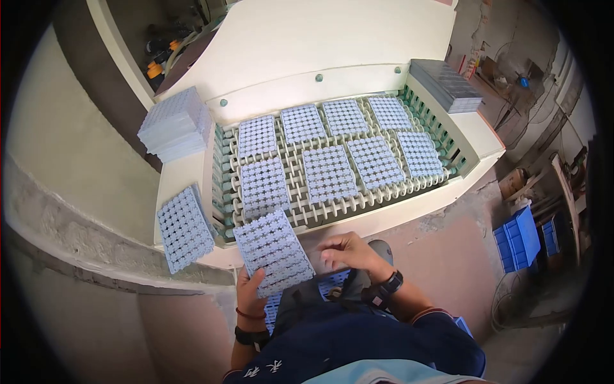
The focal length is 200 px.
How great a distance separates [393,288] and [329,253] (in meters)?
0.16

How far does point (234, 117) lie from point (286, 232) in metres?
0.40

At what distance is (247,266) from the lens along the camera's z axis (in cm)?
36.4

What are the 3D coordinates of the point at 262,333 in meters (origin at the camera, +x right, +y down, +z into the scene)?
(-0.082, 0.306, 0.316)

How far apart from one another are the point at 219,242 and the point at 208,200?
0.10 metres

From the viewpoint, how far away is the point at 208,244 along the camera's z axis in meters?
0.33

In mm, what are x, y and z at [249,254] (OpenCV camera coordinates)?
(-107, 141, 376)

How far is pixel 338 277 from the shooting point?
1172mm

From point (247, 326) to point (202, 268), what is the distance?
29.28 inches

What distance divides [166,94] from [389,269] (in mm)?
741

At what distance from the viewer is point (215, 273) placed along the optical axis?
1.06 m

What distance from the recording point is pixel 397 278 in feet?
1.09

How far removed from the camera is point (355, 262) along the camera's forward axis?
33.8cm

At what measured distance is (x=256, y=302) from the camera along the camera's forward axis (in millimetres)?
338

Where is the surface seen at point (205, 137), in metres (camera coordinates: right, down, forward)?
(-0.244, -0.120, 0.444)

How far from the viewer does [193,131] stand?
1.317 feet

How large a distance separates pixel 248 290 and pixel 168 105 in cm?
45.9

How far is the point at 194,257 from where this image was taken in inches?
12.48
